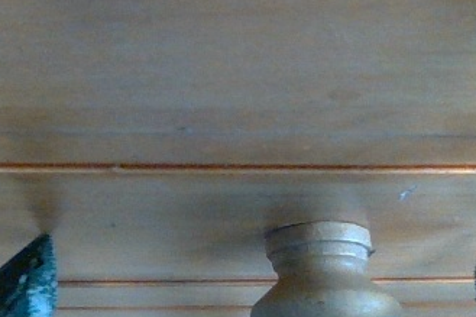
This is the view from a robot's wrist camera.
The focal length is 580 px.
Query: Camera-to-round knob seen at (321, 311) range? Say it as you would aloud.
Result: Four inches.
